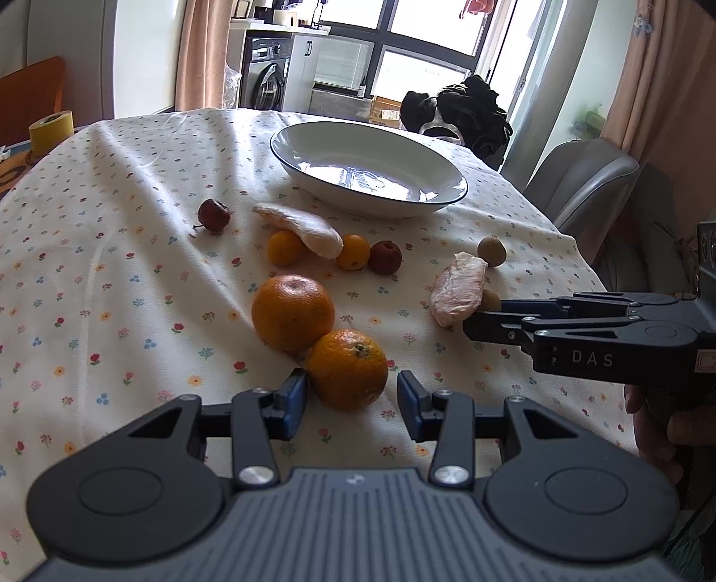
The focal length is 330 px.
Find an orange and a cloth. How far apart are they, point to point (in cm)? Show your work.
Orange: pixel (291, 310), depth ≈ 16.1 cm
Cloth: pixel (125, 308), depth ≈ 17.1 cm
Difference across the image ≈ 11.1 cm
Depth difference = 17.1 − 16.1 = 1.0 cm
Total distance = √(difference across the image² + depth difference²) = √(11.1² + 1.0²) = 11.1 cm
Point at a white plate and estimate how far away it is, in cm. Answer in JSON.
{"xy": [366, 170], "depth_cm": 36.5}
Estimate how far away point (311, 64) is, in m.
2.13
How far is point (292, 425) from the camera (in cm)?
10.6
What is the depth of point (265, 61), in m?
1.43
